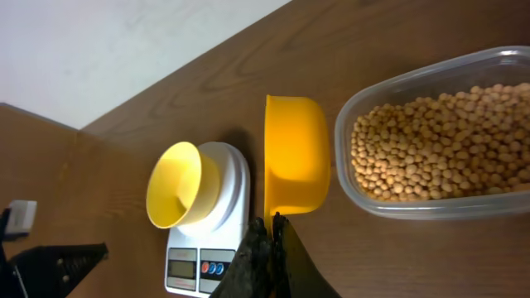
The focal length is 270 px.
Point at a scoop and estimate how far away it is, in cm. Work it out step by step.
Pixel: (296, 141)
Edge pixels: (297, 97), (297, 213)
Size in pixels = 213 - 97 = 116 px
Physical size ≈ 4.7 cm
Distance from the camera = focal length * physical size / size in pixels = 270 * 4.7 / 116 = 10.9 cm
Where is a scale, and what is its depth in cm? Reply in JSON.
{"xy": [203, 241], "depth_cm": 37.7}
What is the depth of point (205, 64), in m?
0.592
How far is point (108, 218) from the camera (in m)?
0.619
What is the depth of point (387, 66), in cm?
32.5
